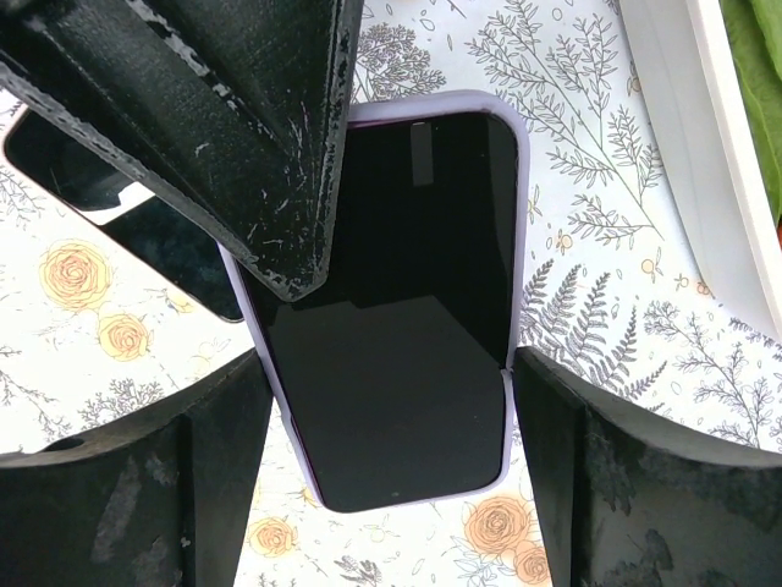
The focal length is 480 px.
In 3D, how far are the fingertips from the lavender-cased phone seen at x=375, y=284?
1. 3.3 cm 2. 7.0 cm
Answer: 1. 3.3 cm
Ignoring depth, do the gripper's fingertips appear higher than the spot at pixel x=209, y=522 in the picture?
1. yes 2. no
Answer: 1. yes
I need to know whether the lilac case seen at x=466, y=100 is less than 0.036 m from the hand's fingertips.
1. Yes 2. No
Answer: 2. No
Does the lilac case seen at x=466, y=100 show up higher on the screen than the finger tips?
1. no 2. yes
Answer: 2. yes
